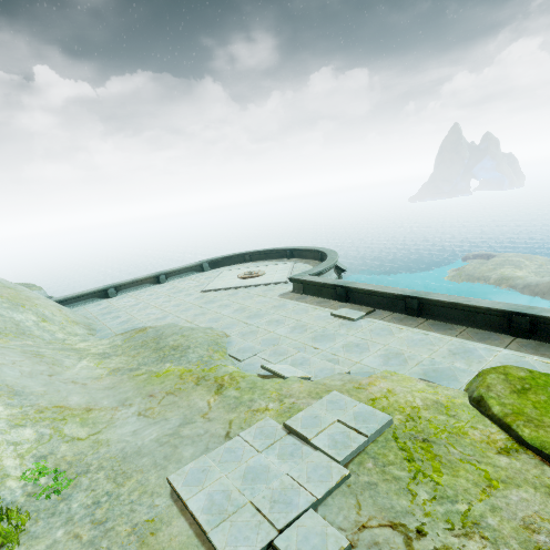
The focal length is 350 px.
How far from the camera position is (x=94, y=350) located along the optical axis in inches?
544

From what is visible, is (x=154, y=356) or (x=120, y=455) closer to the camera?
(x=120, y=455)

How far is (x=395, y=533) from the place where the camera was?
4851 mm

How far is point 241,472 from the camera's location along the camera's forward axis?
20.5 ft

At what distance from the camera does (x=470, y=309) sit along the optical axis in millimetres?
12098

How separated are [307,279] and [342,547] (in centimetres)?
1419

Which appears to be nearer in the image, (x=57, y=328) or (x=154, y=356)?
(x=154, y=356)

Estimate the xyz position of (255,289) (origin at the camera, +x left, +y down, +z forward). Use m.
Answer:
(1.16, 1.01, 21.29)

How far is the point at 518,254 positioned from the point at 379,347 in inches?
2117

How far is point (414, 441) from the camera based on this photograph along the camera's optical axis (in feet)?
21.4

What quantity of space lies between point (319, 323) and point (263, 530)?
9.96m

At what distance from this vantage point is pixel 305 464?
6212 mm

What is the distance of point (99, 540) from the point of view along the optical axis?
540 centimetres

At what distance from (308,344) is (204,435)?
235 inches

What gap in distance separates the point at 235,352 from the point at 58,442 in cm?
608

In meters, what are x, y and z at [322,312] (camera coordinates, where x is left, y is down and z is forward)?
(-2.13, 1.75, 15.90)

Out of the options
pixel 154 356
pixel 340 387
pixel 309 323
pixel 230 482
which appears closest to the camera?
pixel 230 482

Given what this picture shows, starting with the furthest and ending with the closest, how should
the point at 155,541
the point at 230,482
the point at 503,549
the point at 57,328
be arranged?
the point at 57,328 → the point at 230,482 → the point at 155,541 → the point at 503,549

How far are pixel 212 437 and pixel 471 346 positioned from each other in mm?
8357

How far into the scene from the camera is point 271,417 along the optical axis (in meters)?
7.92

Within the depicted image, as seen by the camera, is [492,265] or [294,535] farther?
[492,265]

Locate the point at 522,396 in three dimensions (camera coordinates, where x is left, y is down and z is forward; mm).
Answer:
(-5068, 2512, 7058)

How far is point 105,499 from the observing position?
619 cm
